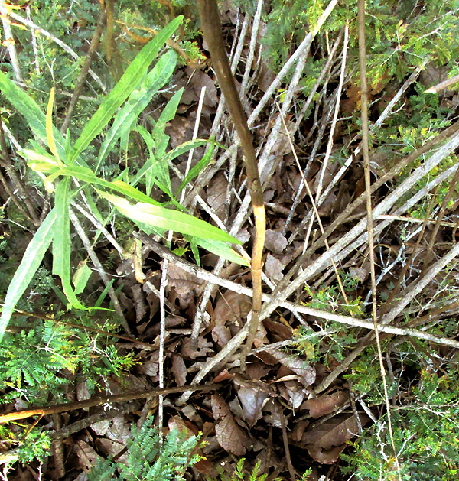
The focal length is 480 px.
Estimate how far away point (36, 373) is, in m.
0.553
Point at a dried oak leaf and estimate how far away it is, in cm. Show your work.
Position in the image: (333, 431)
Opposite edges: (301, 442), (369, 418)
Apparent size = sqrt((369 - 301)**2 + (442 - 418)**2) = 72 px
Real size ~ 9.6 cm
Depth = focal length * real size / apparent size = 480 * 9.6 / 72 = 64.0 cm
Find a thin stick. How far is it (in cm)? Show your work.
Position in the image: (99, 268)
Opposite edges: (69, 208), (130, 333)
Apparent size = sqrt((130 - 69)**2 + (333 - 208)**2) = 139 px
Real size ~ 18.3 cm
Depth = focal length * real size / apparent size = 480 * 18.3 / 139 = 63.2 cm
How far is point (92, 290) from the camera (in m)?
0.700
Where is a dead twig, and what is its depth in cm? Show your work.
Position in the image: (83, 74)
Opposite edges: (63, 134), (103, 13)
Apparent size = sqrt((103 - 63)**2 + (134 - 13)**2) = 127 px
Real size ~ 14.8 cm
Depth = focal length * real size / apparent size = 480 * 14.8 / 127 = 55.9 cm
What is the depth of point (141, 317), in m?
0.705
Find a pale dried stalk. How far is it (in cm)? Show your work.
Position in the image: (58, 42)
Opposite edges: (11, 11), (106, 87)
Apparent size = sqrt((106 - 11)**2 + (87 - 11)**2) = 122 px
Real size ~ 14.1 cm
Depth = focal length * real size / apparent size = 480 * 14.1 / 122 = 55.5 cm
